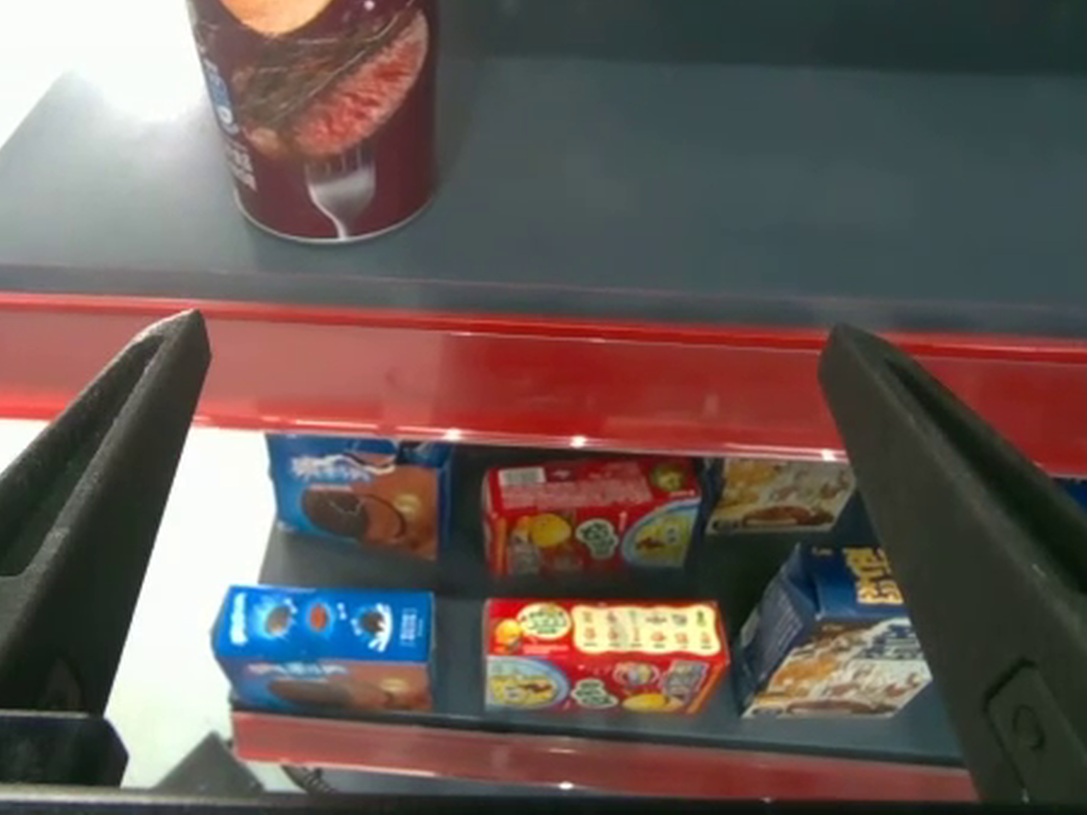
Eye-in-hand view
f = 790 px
I want to know how far the red shelf-edge strip @ column 550, row 382 is from the camera. Tell me briefly.
Answer:
The camera is 227 mm from the red shelf-edge strip @ column 550, row 382.
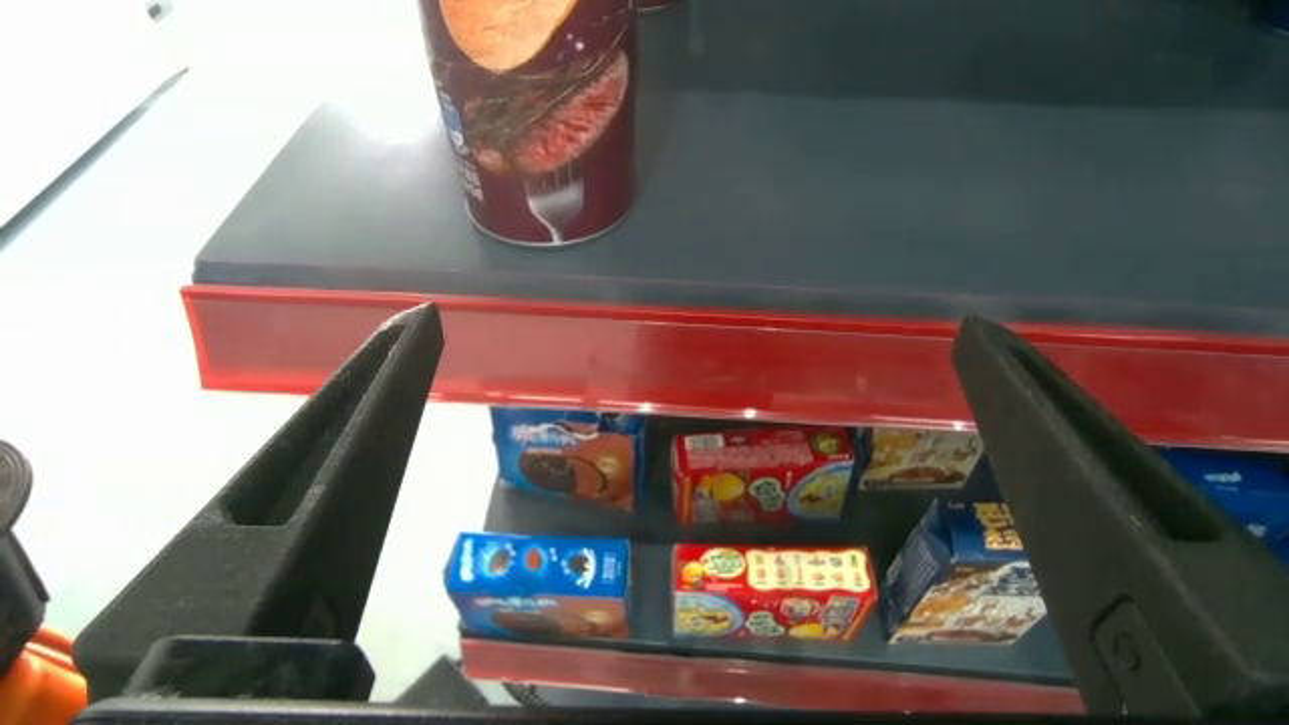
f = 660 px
I want to know how far the maroon can @ column 530, row 57 is from the camera. Tell me briefly.
Answer:
The camera is 188 mm from the maroon can @ column 530, row 57.
